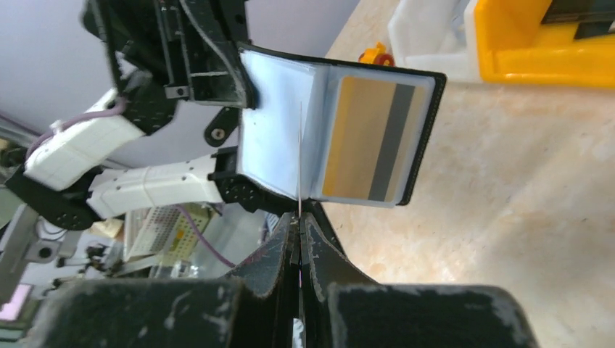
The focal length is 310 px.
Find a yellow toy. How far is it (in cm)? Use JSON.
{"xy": [374, 56], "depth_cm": 46.8}
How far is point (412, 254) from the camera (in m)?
0.33
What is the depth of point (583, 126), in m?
0.24
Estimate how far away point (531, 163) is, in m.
0.26
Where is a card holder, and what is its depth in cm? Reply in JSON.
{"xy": [362, 105], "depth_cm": 19.9}
